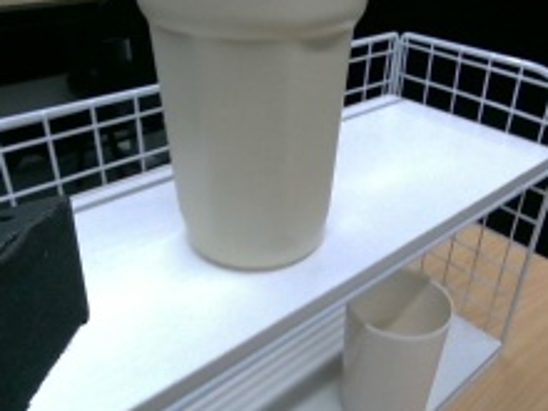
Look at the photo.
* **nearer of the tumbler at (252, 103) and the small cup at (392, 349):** the tumbler
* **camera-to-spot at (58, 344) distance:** 9 cm
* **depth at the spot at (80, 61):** 211 cm
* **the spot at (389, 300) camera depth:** 39 cm
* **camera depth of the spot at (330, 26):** 20 cm
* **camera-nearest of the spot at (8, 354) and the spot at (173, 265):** the spot at (8, 354)
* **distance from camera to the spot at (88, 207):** 30 cm
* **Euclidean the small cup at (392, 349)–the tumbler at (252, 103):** 20 cm
